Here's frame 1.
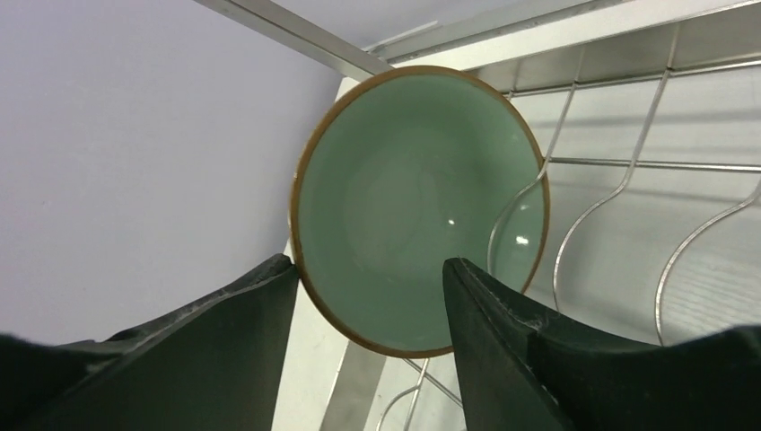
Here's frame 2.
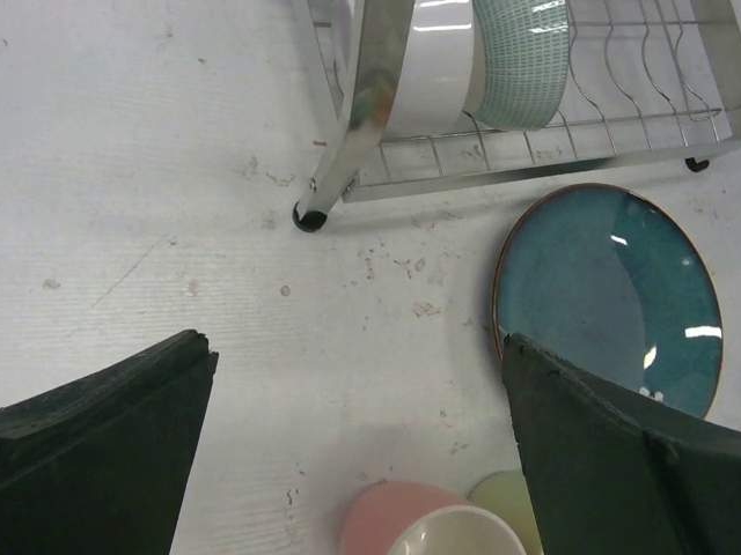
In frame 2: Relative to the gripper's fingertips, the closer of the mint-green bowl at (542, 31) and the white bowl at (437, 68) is the white bowl.
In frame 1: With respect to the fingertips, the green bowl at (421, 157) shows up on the right side of the frame.
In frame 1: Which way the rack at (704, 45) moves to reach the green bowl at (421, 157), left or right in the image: left.
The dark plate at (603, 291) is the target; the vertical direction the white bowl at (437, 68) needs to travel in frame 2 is down.
